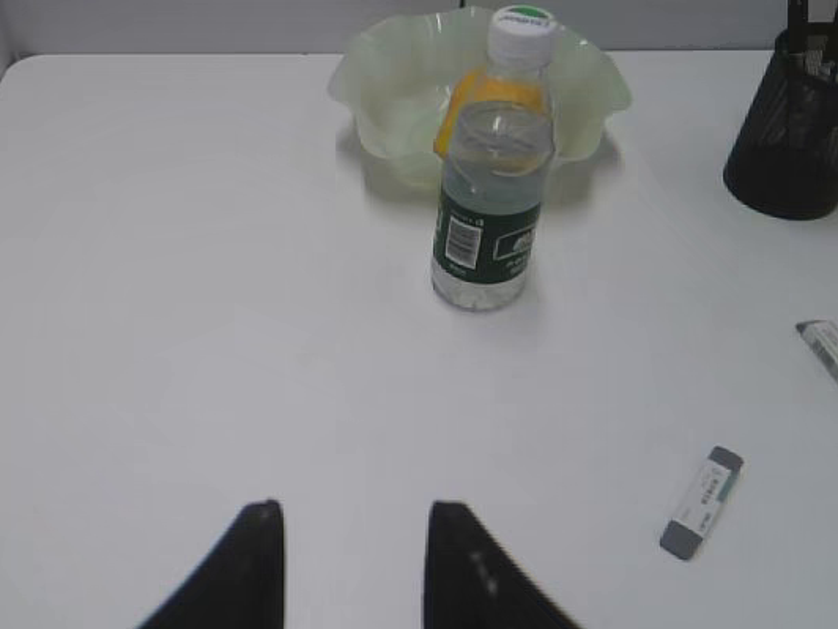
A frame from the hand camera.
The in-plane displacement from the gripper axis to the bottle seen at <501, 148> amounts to 8.0cm to the right and 3.0cm up.
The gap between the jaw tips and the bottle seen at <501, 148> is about 32.0cm.
